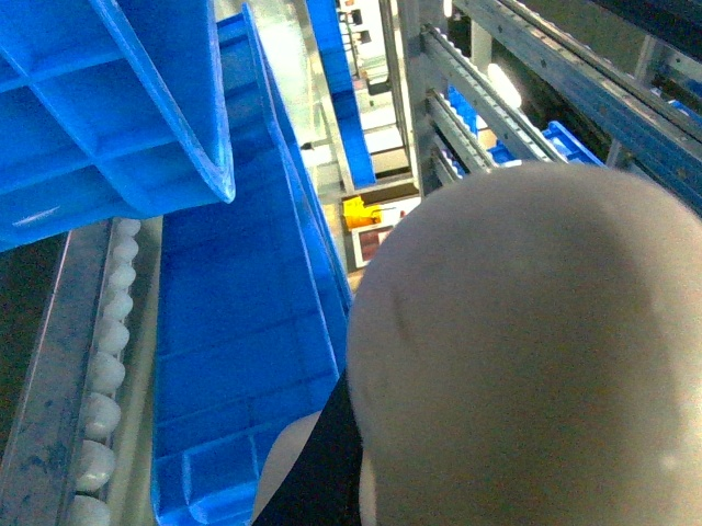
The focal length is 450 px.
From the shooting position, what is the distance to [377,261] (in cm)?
7.1

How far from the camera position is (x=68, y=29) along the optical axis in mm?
106

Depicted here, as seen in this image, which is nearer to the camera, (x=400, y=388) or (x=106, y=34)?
(x=400, y=388)

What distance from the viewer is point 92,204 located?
0.150m

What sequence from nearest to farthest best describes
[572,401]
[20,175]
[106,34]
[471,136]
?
[572,401] → [106,34] → [20,175] → [471,136]

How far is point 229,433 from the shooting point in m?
0.336

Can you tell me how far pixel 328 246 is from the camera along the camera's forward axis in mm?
744

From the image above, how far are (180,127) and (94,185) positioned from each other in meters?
0.039

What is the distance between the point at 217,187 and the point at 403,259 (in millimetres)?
118

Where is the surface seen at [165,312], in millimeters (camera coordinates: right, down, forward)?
(-189, 38, 422)

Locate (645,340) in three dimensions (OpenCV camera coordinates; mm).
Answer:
(33, 8, 51)

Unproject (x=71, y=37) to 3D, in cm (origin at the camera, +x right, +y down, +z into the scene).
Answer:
(-7.1, -5.8, 10.7)

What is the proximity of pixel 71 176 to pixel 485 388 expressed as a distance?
0.479 feet

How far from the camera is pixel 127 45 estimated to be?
108 mm

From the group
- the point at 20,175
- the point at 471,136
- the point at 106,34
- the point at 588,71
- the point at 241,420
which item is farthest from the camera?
the point at 471,136

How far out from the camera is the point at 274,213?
50.2 cm

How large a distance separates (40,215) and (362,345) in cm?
14.0

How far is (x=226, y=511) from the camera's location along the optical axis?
12.94 inches

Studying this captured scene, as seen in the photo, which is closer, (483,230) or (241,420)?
(483,230)

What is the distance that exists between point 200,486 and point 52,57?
298 mm

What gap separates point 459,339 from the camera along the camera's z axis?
2.26 inches

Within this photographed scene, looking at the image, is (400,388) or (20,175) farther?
(20,175)

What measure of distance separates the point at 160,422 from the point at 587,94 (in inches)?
20.78
